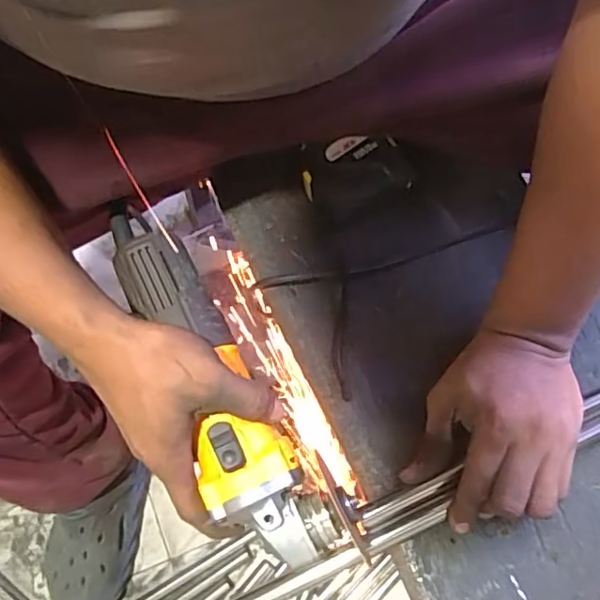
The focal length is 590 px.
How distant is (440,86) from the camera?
434 mm

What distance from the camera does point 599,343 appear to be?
0.453 meters

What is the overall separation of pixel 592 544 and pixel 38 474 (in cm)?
58.6

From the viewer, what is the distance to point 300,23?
33.9 cm

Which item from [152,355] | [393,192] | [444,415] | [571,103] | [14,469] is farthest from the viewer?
[14,469]

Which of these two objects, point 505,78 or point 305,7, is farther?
point 505,78

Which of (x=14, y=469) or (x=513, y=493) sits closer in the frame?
(x=513, y=493)

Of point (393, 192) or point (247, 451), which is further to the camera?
point (393, 192)

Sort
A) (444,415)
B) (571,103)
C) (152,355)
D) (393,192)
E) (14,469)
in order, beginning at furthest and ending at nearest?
(14,469) > (393,192) > (444,415) > (152,355) > (571,103)

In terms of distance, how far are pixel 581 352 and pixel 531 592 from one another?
190 millimetres

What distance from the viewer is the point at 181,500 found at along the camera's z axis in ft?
1.300

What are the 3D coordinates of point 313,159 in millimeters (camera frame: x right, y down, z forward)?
(13, -113, 503)

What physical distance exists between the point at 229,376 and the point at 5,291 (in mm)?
139

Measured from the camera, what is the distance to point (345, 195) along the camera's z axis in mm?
494

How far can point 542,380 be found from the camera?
1.286ft

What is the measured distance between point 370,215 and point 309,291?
0.265 feet

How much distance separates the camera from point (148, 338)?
1.222ft

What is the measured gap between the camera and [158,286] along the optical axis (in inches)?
17.06

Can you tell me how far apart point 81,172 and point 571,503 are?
429mm

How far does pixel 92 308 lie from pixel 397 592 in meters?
0.596

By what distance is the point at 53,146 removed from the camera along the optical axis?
43.2cm

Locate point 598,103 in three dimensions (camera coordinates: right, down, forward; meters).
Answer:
(0.161, -0.103, 0.315)

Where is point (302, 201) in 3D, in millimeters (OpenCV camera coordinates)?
(5, -84, 532)
